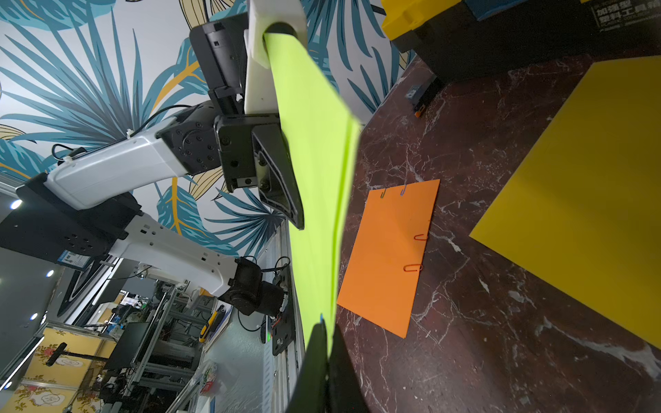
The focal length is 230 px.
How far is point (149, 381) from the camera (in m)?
1.842
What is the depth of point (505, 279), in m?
0.228
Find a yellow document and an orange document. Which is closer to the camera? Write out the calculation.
Yellow document: pixel (590, 221), depth ≈ 19.7 cm
Orange document: pixel (388, 257), depth ≈ 35.9 cm
Compare the depths: 19.7 < 35.9
Closer to the camera: yellow document
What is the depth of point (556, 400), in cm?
17.1
